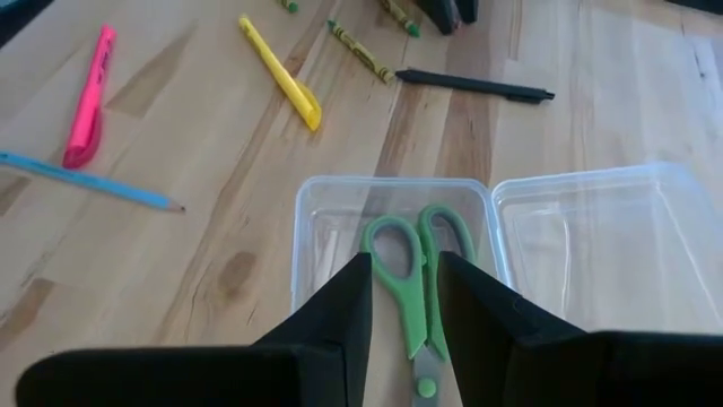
Question: If a level laser beam moves upward across the image from its bottom, which of the green-handled scissors or the yellow highlighter at (297, 92) does it cross first?
Answer: the green-handled scissors

Question: If this photo were rotated a quarter turn anticlockwise, which part would the pink highlighter at (84, 140) end up in, bottom or top?
Answer: bottom

Question: Does nudging the green-handled scissors on its left side, as the camera sees it, move it closer or farther, relative to the pink highlighter at (84, 140)?
Answer: farther

